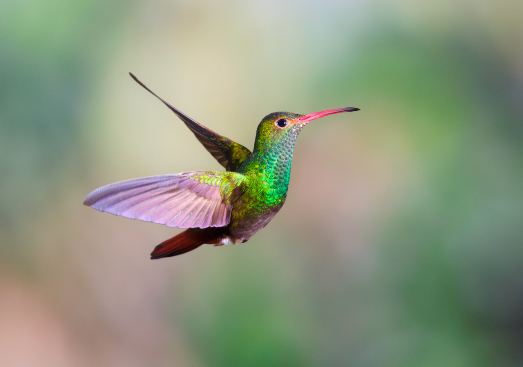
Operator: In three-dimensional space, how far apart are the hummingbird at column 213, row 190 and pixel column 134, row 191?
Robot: The real-world distance between the hummingbird at column 213, row 190 and pixel column 134, row 191 is approximately 3.2 centimeters.
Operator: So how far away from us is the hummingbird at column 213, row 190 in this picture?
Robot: Measured from the camera, the hummingbird at column 213, row 190 is 21.4 centimeters away.
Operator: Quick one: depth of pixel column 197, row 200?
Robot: The distance from the camera to pixel column 197, row 200 comes out to 21.0 centimeters.
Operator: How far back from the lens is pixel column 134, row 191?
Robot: Pixel column 134, row 191 sits 19.1 centimeters from the camera.
